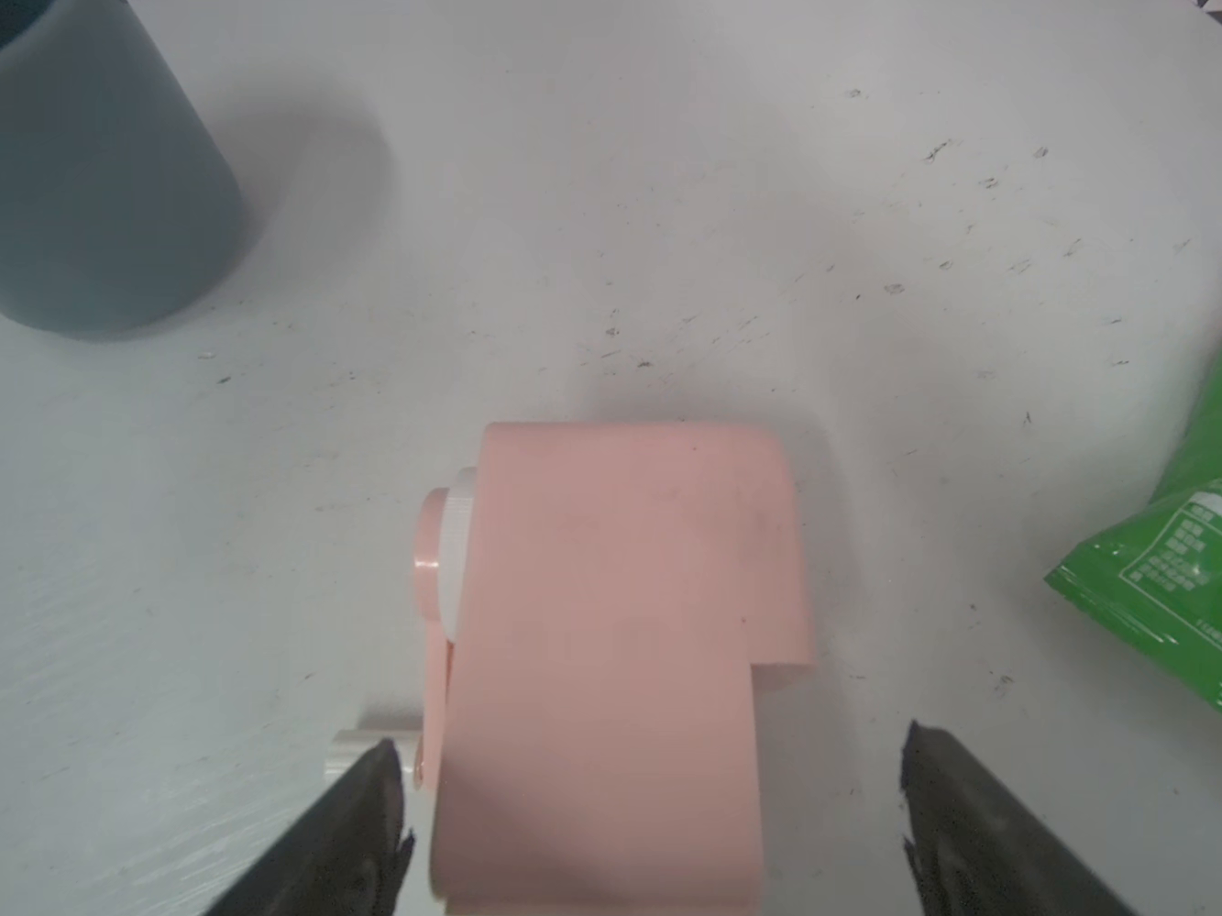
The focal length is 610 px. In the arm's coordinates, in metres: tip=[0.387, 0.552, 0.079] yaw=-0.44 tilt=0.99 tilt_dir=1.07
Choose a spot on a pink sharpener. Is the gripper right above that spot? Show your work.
Pink sharpener: pixel (615, 601)
Where the gripper would land: (636, 765)
Offset right in the image ≈ -0.003 m
Offset up in the image ≈ 0.024 m
Image right, in the arm's axes = (cos(yaw), sin(yaw)) = (cos(-0.44), sin(-0.44)) = (0.905, -0.426)
Image up, in the arm's axes = (-sin(yaw), cos(yaw)) = (0.426, 0.905)
Move = offset right × image right + offset up × image up = -0.003 × (0.905, -0.426) + 0.024 × (0.426, 0.905) = (0.008, 0.023) m
Goal = tip + move = (0.387, 0.552) + (0.008, 0.023) = (0.395, 0.575) m
Length of the move = √(0.008² + 0.023²) = 0.024 m
Lined up (within 0.02 m)? 0.024 ≥ 0.02, so no
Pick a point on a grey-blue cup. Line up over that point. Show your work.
Grey-blue cup: pixel (5, 171)
Where the gripper would land: (636, 765)
Offset right in the image ≈ -0.145 m
Offset up in the image ≈ 0.112 m
Image right, in the arm's axes = (cos(yaw), sin(yaw)) = (cos(-0.44), sin(-0.44)) = (0.905, -0.426)
Image up, in the arm's axes = (-sin(yaw), cos(yaw)) = (0.426, 0.905)
Move = offset right × image right + offset up × image up = -0.145 × (0.905, -0.426) + 0.112 × (0.426, 0.905) = (-0.084, 0.163) m
Goal = tip + move = (0.387, 0.552) + (-0.084, 0.163) = (0.303, 0.715) m
Length of the move = √((-0.084)² + 0.163²) = 0.183 m
Lined up before the move (within 0.02 m)? 0.183 ≥ 0.02, so no
